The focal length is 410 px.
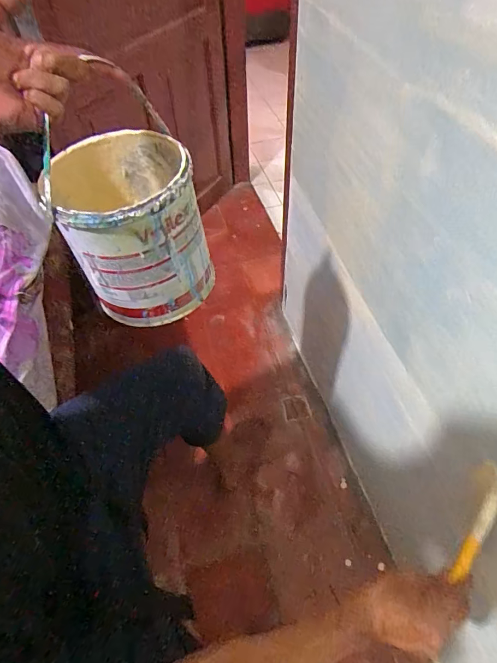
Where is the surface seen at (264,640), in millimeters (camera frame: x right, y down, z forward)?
(16, 305, 404)

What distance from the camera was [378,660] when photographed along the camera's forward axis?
2.745ft

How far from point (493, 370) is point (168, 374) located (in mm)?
655

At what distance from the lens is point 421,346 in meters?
0.640

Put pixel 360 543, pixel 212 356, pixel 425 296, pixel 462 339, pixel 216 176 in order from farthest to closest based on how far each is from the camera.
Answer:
pixel 216 176, pixel 212 356, pixel 360 543, pixel 425 296, pixel 462 339

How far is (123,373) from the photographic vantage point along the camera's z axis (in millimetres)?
915

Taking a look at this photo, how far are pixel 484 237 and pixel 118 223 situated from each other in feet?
1.321

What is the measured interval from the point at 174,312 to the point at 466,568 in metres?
0.482

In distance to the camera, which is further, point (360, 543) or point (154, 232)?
point (360, 543)

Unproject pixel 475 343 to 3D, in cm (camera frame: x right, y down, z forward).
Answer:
(28.5, 1.5, 51.4)

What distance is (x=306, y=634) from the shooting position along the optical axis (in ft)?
1.373

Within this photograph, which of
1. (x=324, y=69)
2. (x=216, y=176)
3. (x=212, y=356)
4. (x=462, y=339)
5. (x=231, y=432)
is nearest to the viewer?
(x=462, y=339)

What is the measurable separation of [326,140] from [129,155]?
1.402ft

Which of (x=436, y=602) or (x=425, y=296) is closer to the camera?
(x=436, y=602)

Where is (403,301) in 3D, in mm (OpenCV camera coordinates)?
(248, -48, 653)

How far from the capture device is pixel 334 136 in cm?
76.0

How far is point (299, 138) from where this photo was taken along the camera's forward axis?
0.906m

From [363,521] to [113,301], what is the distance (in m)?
0.812

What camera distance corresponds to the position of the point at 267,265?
1568mm

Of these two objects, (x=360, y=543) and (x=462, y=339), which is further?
(x=360, y=543)

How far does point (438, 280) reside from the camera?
555 mm

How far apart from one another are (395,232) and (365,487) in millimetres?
686

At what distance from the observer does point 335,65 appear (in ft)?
2.261
